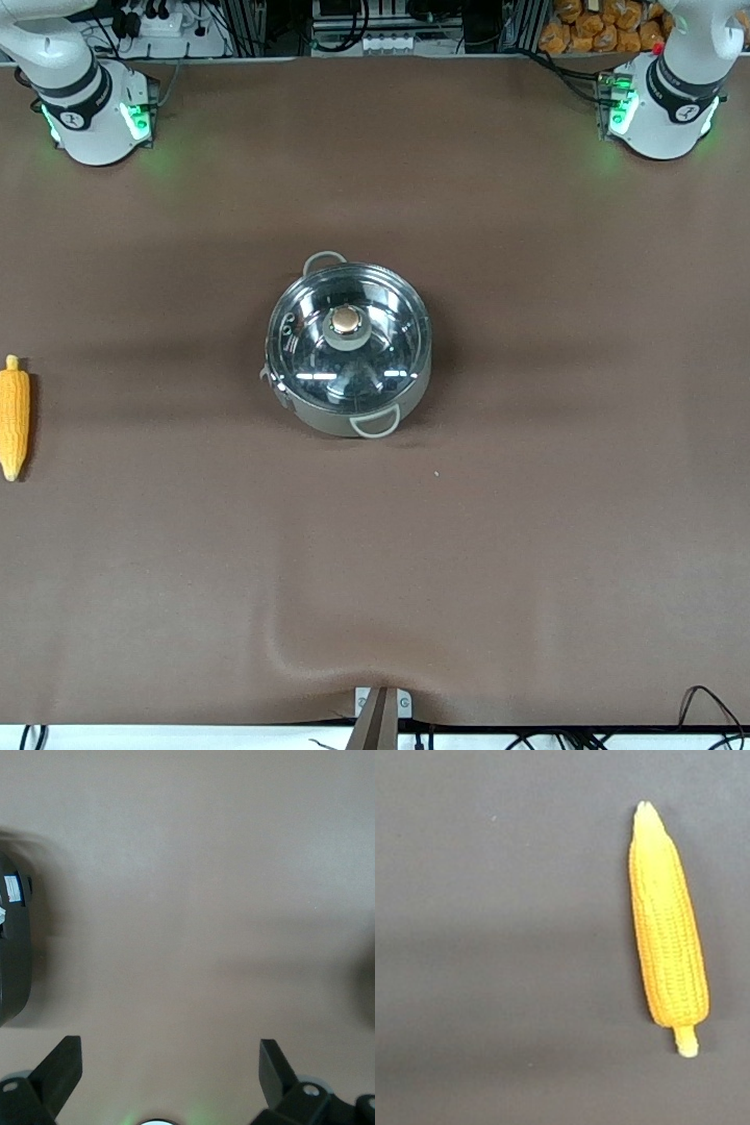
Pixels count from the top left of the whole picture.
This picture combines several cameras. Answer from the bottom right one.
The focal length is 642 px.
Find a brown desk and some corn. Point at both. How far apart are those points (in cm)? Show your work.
Brown desk: at (421, 805), depth ≈ 51.7 cm
Corn: at (668, 935), depth ≈ 49.3 cm
Offset across the image ≈ 22.6 cm
Depth offset = 51.7 - 49.3 = 2.4 cm
Straight-line distance = √(offset across the image² + depth offset²) = √(22.6² + 2.4²) = 22.7 cm
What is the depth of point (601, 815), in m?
0.515
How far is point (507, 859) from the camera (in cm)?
52.7
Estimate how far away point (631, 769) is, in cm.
50.6
